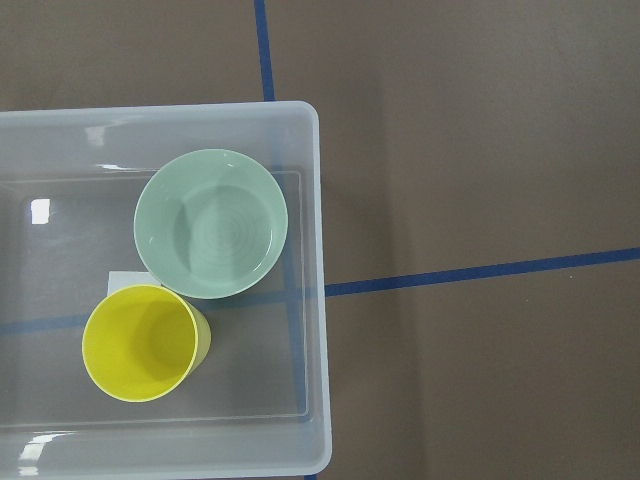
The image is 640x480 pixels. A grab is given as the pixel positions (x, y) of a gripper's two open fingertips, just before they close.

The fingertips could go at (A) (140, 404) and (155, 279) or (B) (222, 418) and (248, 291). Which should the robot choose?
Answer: A

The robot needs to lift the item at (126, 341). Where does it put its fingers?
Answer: [[151, 406], [152, 278]]

